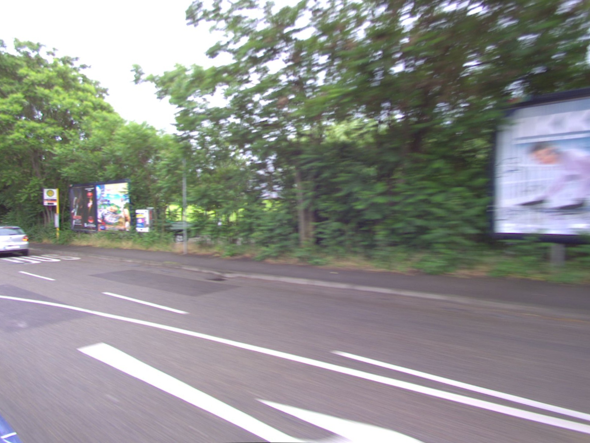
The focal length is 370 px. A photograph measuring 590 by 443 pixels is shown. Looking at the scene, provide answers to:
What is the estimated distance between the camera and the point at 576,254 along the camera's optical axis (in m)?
7.35

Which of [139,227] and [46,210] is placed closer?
[139,227]

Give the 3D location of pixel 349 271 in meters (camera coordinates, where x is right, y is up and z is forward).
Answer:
(1.37, -1.23, 9.40)

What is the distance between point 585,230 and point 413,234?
306cm

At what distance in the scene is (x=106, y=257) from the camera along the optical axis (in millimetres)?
15496

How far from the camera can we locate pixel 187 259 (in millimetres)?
13464

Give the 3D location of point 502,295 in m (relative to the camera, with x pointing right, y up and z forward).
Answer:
(3.70, -1.29, 6.85)

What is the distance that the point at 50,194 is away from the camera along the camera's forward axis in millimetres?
22298

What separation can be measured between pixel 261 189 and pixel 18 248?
1137cm

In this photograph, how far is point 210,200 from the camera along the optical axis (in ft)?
43.5

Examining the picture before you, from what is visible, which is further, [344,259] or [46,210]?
[46,210]

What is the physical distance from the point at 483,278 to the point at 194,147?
36.7 ft

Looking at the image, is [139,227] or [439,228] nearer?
[439,228]

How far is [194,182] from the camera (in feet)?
47.0

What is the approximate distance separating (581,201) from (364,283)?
14.1ft

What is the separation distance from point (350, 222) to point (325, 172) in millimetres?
1489

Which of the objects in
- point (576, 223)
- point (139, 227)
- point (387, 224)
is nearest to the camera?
point (576, 223)

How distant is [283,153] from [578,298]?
8.00 m

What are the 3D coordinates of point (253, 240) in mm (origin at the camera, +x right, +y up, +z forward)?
(-1379, -587, 11959)

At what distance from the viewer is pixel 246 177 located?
43.3ft

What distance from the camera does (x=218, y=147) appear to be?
13.7 meters

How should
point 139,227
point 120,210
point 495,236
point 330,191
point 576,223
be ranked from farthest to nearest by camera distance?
point 120,210 → point 139,227 → point 330,191 → point 495,236 → point 576,223

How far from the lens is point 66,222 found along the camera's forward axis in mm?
24103
